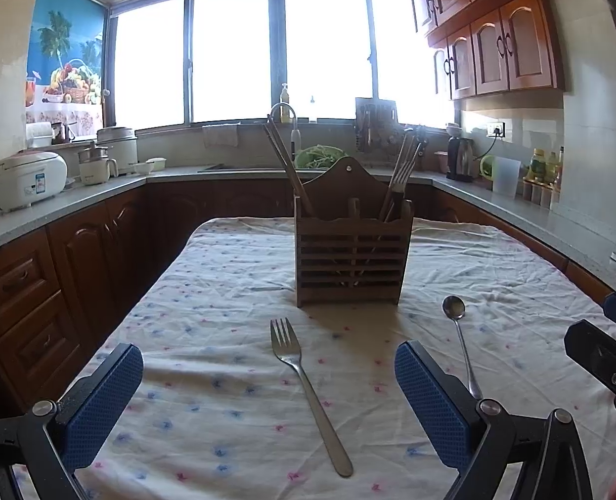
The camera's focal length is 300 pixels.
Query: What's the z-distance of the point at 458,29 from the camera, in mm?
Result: 1213
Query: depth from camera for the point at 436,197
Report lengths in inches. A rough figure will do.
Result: 52
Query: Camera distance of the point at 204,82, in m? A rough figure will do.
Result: 1.86
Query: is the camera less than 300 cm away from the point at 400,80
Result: Yep.
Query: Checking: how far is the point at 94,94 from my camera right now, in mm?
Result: 1605
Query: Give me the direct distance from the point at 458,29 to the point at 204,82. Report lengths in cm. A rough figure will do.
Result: 172
